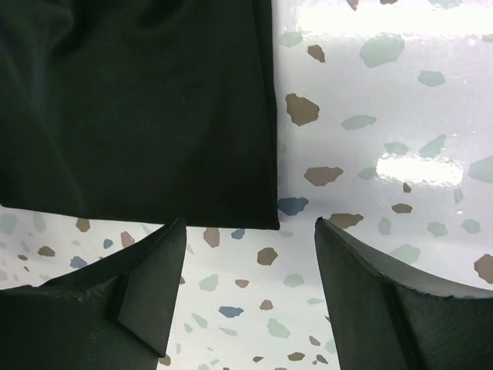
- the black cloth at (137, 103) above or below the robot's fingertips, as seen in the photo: Above
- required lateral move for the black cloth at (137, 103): Left
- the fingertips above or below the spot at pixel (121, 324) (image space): Above
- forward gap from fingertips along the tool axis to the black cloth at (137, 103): 6.7 centimeters
